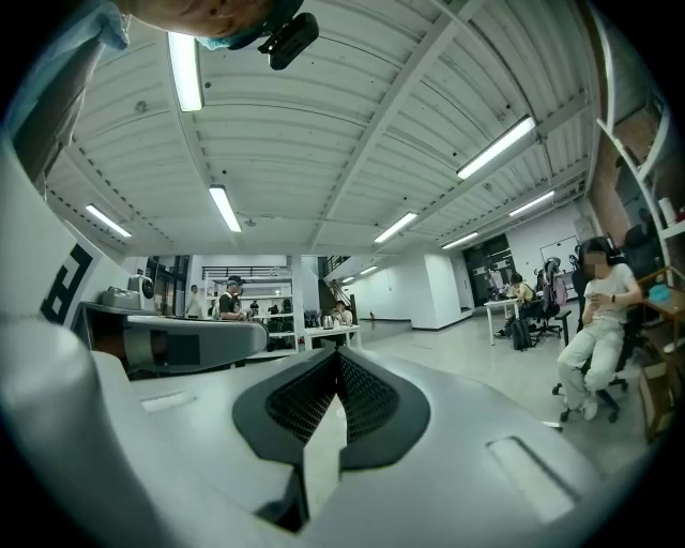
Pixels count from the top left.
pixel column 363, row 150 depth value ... 5.1 feet.
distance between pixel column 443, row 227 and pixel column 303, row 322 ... 15.0 feet.
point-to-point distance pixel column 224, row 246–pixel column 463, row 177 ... 17.0 feet.
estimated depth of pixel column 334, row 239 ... 14.1 feet.
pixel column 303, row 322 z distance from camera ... 12.2 feet.
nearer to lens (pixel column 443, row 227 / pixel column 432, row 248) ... Pixel column 443, row 227.
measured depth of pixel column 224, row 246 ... 12.3 feet.
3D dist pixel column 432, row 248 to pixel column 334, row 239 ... 10.7 feet.
